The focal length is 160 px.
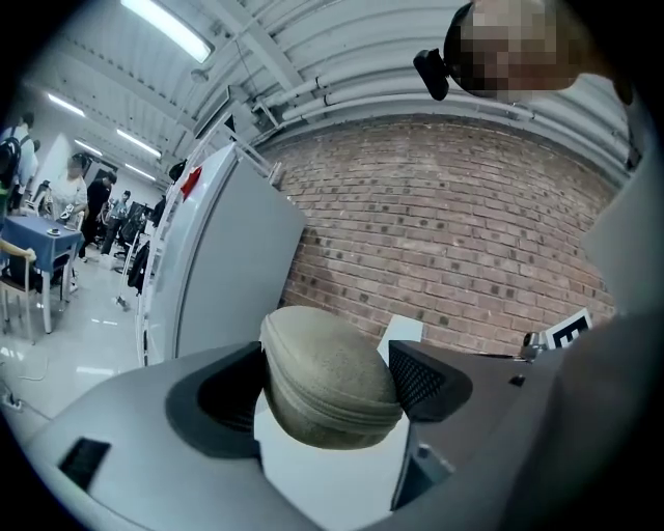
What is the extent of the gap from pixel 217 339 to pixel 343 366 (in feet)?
2.41

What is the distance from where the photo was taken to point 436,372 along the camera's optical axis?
0.05 meters

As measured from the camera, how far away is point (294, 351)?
2.64 inches

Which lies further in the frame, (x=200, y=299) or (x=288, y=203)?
(x=288, y=203)

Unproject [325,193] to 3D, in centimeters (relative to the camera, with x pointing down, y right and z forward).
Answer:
(-47.5, -3.3, 98.3)

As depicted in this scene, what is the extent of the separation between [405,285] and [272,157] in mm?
1788

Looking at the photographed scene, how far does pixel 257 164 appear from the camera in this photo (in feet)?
3.57

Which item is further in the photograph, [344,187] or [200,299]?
[344,187]

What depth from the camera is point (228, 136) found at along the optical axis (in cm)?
79.6

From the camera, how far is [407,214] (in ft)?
2.37

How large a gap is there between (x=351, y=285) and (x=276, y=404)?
2.347 ft

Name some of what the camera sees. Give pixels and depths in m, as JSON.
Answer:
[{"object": "case", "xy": [325, 364], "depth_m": 0.065}]

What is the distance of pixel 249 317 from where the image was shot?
68.8cm

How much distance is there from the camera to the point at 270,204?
25.85 inches

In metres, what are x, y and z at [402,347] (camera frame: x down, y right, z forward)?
(0.045, 0.039, 0.075)

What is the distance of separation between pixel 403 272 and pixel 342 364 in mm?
687

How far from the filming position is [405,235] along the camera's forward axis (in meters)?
0.70

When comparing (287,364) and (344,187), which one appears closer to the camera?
(287,364)
